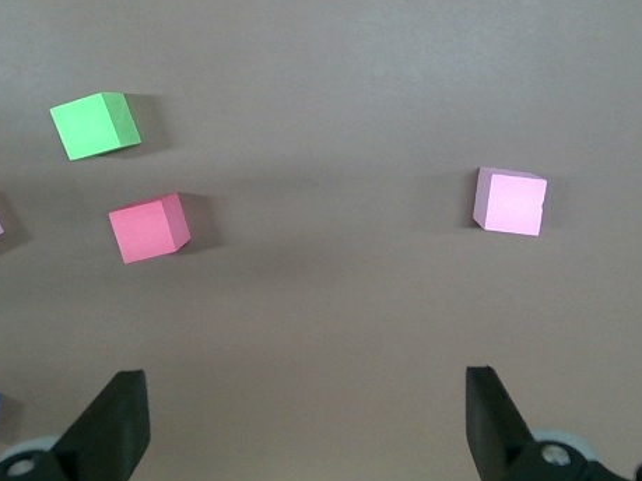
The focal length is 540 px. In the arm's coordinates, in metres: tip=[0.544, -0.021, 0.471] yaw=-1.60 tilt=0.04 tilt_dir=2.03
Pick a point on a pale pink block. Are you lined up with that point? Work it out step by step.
Pale pink block: at (507, 196)
Going straight down, the gripper lands at: (346, 174)
Offset right in the picture ≈ 0.171 m
Offset up in the picture ≈ -0.016 m
Picture right, in the arm's axes = (cos(yaw), sin(yaw)) = (cos(-1.60), sin(-1.60)) = (-0.029, -1.000)
Picture up, in the arm's axes = (-sin(yaw), cos(yaw)) = (1.000, -0.029)
Move = offset right × picture right + offset up × picture up = 0.171 × (-0.029, -1.000) + (-0.016) × (1.000, -0.029) = (-0.021, -0.171) m
New position = tip + move = (0.544, -0.021) + (-0.021, -0.171) = (0.523, -0.192) m
Distance to move = √((-0.021)² + (-0.171)²) = 0.172 m
Lined up (within 0.02 m)? 0.172 ≥ 0.02, so no
